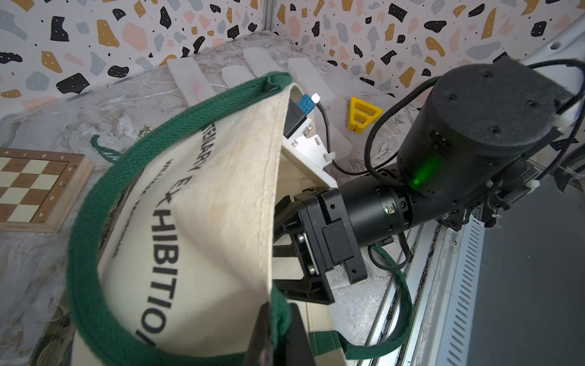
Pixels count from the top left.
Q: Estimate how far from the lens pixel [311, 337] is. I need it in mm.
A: 247 mm
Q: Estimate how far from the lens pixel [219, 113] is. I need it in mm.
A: 166 mm
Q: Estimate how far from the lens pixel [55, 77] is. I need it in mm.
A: 448 mm
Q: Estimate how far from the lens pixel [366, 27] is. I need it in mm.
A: 717 mm
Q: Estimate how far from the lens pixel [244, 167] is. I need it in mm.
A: 120 mm
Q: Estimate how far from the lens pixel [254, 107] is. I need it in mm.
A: 155 mm
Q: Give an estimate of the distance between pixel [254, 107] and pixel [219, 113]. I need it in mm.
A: 32 mm
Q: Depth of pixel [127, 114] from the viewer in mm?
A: 456 mm
